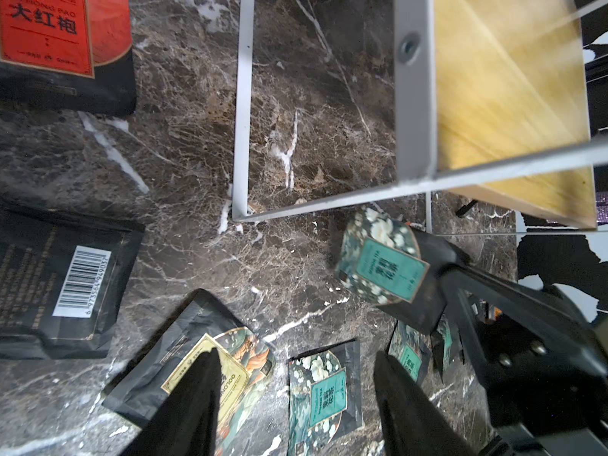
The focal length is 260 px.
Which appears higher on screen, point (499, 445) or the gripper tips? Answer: The gripper tips
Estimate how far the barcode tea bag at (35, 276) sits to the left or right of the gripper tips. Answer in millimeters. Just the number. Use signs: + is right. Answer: -140
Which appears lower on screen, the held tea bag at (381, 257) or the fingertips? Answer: The fingertips
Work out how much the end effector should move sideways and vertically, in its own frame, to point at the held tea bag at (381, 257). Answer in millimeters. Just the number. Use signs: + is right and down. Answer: 56, 24
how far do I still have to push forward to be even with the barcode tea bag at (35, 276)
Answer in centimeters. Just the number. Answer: 4.3
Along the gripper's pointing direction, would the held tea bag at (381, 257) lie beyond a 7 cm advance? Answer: Yes
